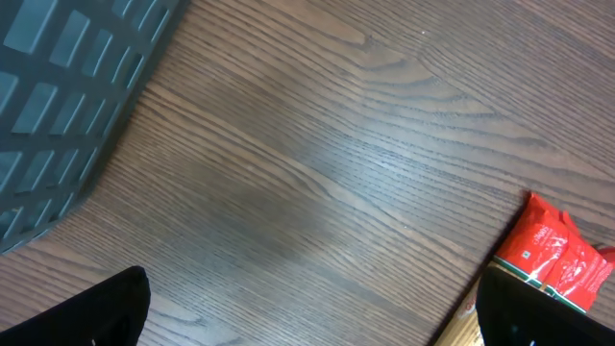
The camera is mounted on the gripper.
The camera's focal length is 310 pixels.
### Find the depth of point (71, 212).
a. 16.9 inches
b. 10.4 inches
b

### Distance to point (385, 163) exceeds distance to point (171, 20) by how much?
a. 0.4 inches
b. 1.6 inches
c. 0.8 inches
b

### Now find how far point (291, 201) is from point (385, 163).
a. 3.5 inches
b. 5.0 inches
a

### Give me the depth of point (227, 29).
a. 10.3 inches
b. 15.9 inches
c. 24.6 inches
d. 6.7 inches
a

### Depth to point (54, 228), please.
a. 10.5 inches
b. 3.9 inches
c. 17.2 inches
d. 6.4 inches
a

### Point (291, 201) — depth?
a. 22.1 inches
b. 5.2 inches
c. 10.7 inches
c

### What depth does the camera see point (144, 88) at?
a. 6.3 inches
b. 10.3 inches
b

